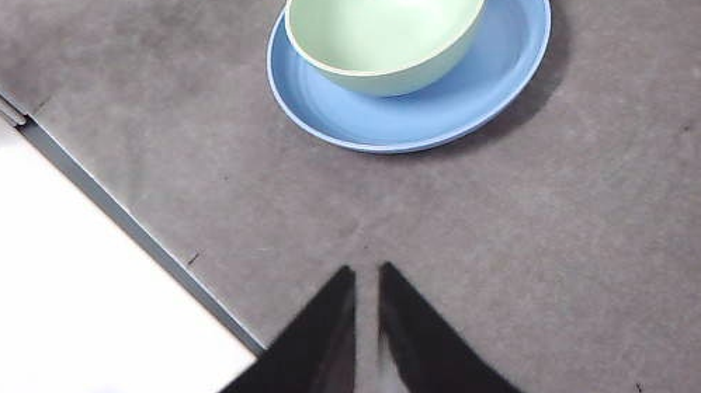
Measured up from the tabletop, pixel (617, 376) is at 0 centimetres.
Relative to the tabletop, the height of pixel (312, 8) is 4 centimetres.
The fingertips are 23 centimetres off the tabletop.
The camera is 34 centimetres above the tabletop.
